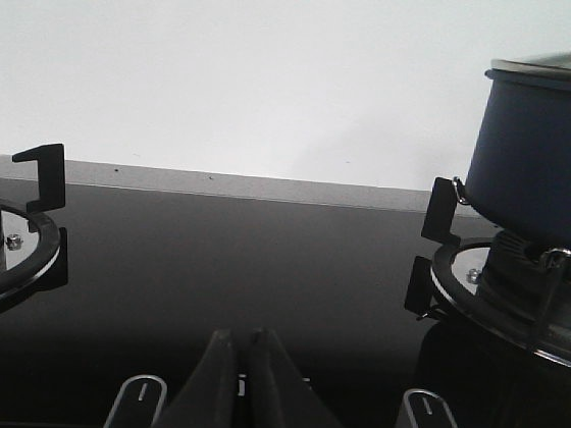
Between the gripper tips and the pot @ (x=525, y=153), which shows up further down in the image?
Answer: The gripper tips.
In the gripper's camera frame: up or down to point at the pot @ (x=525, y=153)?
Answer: Up.
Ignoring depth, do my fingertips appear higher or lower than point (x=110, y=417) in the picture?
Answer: Higher.
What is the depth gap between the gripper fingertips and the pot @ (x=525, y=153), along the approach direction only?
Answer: 170 millimeters.
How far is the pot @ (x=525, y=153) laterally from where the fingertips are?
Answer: 153 millimeters to the right.
